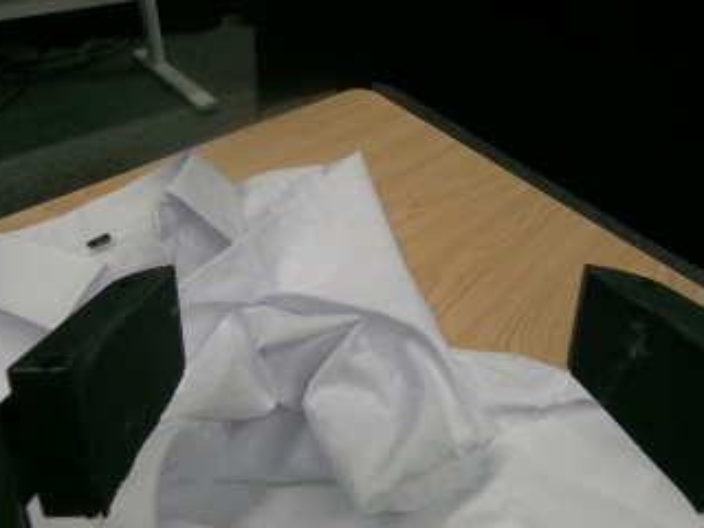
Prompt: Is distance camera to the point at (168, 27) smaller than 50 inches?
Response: no

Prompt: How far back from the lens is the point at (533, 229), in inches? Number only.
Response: 16.0

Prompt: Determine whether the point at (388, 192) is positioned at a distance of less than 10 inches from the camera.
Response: no

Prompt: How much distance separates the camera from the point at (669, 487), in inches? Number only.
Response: 10.5

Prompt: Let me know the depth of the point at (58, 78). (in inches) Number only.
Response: 63.5

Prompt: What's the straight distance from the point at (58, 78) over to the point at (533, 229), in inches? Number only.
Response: 70.8

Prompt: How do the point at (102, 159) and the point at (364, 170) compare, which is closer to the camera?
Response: point at (364, 170)

